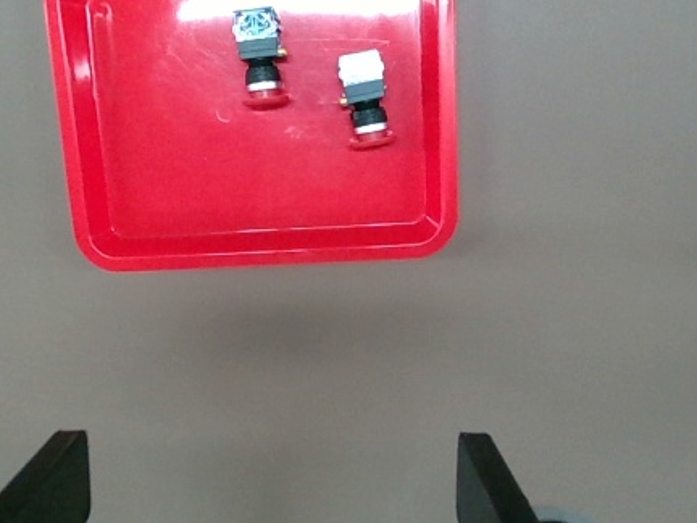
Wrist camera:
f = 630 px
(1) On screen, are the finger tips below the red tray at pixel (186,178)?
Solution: Yes
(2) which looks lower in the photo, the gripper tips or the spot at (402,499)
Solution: The spot at (402,499)
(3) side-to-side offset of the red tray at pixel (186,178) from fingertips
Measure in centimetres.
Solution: Left: 10.5 centimeters
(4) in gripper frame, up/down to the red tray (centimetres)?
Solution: Up: 5.6 centimeters
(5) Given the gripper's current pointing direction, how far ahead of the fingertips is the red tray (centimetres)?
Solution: Roughly 40.1 centimeters
